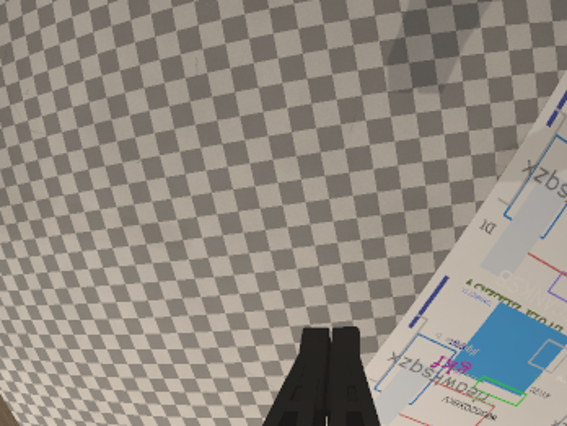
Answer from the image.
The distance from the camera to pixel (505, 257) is 18 cm.
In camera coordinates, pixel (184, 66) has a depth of 18 cm.
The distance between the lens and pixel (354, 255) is 19 cm.
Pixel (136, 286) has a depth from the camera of 22 cm.
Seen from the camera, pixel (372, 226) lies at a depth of 18 cm.
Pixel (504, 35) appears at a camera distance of 15 cm.
